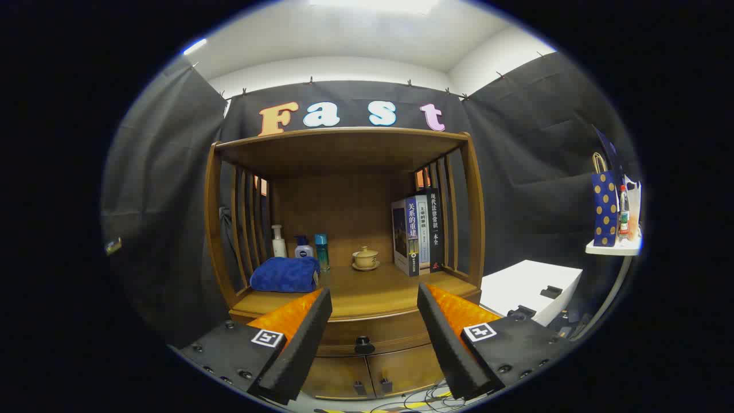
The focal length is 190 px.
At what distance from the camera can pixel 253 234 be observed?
498mm

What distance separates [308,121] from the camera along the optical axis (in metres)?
0.85

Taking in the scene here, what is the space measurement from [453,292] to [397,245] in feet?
0.97

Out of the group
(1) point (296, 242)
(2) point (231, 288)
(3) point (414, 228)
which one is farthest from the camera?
(1) point (296, 242)

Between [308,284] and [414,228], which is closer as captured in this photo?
[308,284]

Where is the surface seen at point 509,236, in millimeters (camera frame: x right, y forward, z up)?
(948, 1042, -174)

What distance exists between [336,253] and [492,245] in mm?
1006

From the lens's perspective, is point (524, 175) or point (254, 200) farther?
point (524, 175)

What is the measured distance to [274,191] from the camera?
675 millimetres

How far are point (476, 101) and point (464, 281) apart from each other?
1656mm

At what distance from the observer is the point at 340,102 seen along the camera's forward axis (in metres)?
0.91

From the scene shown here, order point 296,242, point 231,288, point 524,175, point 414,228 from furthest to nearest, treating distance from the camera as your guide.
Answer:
1. point 524,175
2. point 296,242
3. point 414,228
4. point 231,288

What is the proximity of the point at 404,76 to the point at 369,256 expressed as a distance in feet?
5.15

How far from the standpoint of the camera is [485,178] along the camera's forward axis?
1103 millimetres

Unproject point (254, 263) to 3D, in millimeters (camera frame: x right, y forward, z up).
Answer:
(-354, 466, -170)

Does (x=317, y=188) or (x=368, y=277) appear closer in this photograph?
(x=368, y=277)

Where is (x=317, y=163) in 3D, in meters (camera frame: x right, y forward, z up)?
(-0.171, 0.547, 0.181)

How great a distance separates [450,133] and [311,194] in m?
0.54

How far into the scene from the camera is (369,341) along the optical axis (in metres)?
0.31

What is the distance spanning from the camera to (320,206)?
69.9cm

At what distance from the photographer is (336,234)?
70.3 cm

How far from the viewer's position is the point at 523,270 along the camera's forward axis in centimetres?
61.1

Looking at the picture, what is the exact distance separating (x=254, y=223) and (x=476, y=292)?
0.66 metres
